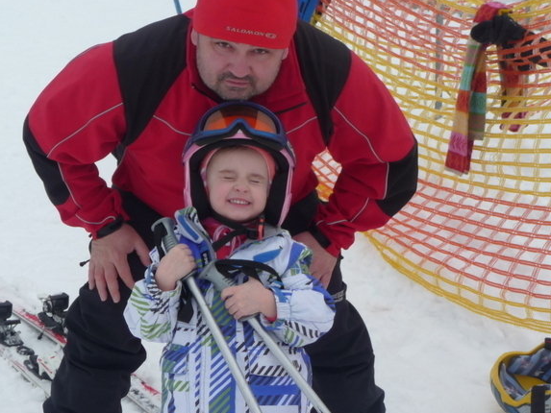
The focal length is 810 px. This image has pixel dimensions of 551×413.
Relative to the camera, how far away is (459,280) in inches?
148

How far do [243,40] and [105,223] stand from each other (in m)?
0.71

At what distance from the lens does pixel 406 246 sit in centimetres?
399

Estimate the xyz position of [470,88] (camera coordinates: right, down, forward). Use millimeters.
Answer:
(767, -463, 3210)

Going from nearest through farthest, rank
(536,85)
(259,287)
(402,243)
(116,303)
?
(259,287), (116,303), (536,85), (402,243)

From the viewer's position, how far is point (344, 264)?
408 centimetres

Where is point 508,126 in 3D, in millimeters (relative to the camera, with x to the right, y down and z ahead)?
(1017, -351, 3576)

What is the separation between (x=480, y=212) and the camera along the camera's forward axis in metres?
3.67

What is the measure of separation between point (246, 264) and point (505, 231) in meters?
1.87

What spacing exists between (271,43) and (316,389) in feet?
3.68

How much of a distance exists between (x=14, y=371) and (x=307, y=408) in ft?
4.71

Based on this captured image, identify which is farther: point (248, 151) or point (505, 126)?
point (505, 126)

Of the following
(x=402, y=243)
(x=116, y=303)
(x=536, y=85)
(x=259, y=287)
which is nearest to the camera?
(x=259, y=287)

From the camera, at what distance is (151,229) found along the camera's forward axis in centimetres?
234

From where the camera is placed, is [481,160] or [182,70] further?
[481,160]

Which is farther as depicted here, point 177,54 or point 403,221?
point 403,221

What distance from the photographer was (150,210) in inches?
93.5

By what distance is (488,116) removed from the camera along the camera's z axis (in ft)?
12.0

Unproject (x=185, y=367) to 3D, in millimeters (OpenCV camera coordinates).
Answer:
(-229, 407, 2047)

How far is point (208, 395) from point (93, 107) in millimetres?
788

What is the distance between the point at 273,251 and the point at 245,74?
0.45 meters

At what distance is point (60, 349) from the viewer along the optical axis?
10.5 feet

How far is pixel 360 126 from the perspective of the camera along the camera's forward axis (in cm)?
220
